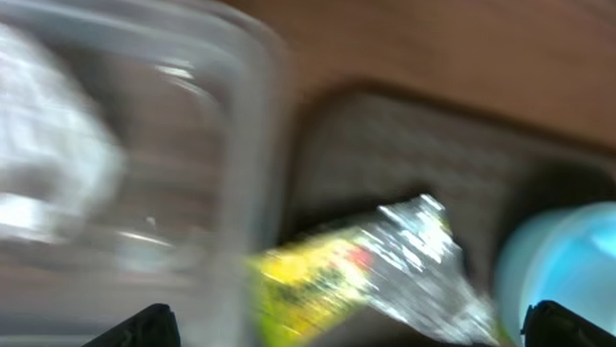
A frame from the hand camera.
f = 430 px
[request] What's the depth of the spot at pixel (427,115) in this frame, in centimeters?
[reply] About 26.3 cm.
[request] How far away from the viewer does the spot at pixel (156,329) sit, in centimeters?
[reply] 8.9 cm.
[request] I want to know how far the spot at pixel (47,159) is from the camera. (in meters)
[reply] 0.227 m, roughly.
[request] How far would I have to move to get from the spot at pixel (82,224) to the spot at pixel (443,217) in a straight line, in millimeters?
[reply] Somewhere around 206 mm.
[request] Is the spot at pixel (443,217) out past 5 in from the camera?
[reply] Yes.
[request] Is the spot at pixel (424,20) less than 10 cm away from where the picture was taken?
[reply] No.
